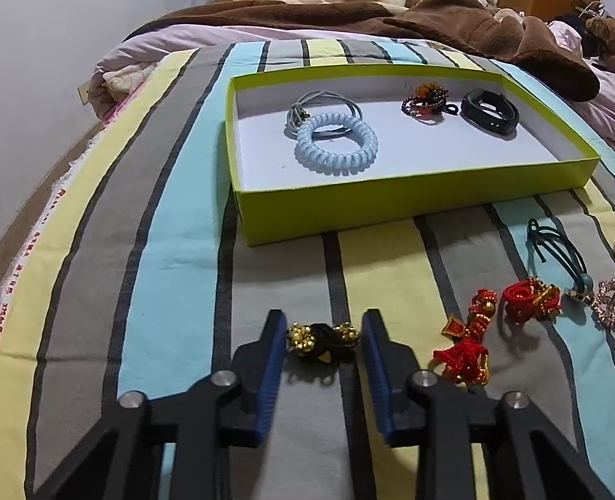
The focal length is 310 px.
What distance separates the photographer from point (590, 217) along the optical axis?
0.165 meters

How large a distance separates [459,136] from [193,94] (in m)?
0.249

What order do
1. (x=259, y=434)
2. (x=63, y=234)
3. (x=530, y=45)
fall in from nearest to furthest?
(x=259, y=434)
(x=63, y=234)
(x=530, y=45)

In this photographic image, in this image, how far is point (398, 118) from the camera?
0.226 m

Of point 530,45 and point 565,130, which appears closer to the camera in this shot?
point 565,130

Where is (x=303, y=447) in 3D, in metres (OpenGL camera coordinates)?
(-0.002, -0.072, -0.097)

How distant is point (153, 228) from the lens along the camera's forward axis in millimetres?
160

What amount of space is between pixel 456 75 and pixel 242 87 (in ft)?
0.670

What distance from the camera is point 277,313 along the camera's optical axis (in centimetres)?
11.5

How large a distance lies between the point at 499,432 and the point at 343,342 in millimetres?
68

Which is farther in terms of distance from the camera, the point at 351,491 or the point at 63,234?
the point at 63,234

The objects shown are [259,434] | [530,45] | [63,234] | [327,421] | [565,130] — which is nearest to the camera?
[259,434]

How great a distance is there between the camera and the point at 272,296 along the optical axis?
137 millimetres

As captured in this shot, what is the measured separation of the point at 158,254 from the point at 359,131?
0.488 ft

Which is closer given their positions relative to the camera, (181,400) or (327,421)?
(181,400)

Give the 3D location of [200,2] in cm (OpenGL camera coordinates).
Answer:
(-78.6, 173.1, -159.9)

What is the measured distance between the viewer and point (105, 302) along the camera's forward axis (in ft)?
0.430

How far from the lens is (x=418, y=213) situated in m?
0.161

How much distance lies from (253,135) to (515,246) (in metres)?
0.189

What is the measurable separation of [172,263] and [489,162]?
0.219 meters

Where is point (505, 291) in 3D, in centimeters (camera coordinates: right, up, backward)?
(9.4, -2.1, -12.7)

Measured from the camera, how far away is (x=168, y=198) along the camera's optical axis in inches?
6.88

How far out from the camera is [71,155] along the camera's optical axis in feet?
3.309
